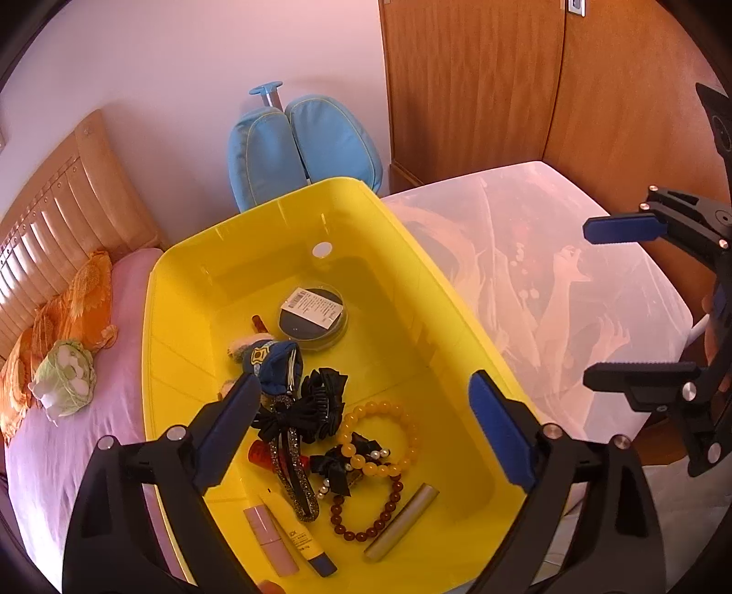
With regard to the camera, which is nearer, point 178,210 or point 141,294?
point 141,294

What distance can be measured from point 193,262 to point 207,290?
0.045m

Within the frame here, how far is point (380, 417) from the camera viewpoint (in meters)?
0.238

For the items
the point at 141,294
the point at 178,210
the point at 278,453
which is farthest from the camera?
the point at 178,210

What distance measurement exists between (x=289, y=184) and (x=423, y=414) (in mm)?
682

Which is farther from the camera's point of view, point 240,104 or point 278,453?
point 240,104

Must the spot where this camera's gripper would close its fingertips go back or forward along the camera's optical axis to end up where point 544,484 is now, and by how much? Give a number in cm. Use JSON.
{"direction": "back", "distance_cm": 8.4}

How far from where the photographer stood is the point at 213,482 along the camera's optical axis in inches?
2.44

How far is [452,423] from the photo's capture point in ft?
0.750

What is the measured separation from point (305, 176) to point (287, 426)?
711 millimetres

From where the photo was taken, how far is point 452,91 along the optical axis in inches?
24.75

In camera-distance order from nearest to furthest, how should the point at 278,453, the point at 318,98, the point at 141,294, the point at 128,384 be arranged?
the point at 278,453 → the point at 128,384 → the point at 318,98 → the point at 141,294

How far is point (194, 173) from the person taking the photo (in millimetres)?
846

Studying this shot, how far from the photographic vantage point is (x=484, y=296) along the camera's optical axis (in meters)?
0.306

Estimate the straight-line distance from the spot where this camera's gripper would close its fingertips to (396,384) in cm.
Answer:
13.6

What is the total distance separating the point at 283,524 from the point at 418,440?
143 millimetres

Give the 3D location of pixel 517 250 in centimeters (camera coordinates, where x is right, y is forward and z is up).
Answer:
(21.2, 34.2, 6.9)

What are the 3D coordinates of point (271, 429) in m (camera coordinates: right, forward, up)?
(-0.072, 0.195, -0.101)

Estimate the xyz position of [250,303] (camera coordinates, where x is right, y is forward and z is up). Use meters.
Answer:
(-0.139, 0.327, -0.003)

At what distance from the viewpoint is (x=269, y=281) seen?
33.3 cm

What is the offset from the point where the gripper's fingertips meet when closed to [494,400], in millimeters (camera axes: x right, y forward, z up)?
(46, -44, 0)

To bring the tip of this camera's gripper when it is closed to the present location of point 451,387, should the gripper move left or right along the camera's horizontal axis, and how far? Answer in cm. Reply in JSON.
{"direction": "right", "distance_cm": 7.6}

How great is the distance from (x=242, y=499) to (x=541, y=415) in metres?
0.296

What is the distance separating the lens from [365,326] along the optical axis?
294mm

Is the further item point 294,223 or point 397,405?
point 294,223

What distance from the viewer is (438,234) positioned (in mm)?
370

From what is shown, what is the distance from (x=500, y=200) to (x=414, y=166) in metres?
0.754
